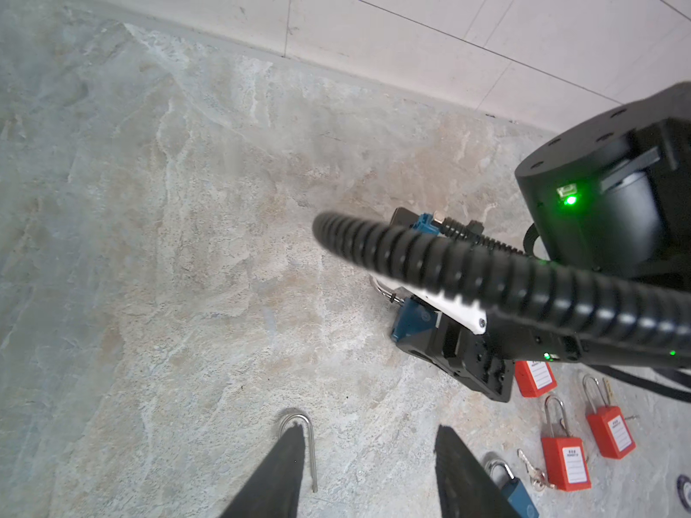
Does the left half of the photo contain less or more of the red padlock at (535, 376) than the right half?
Answer:
less
Would shoving the red padlock at (535, 376) rightward bring it closer to the middle of the picture?
Answer:
no
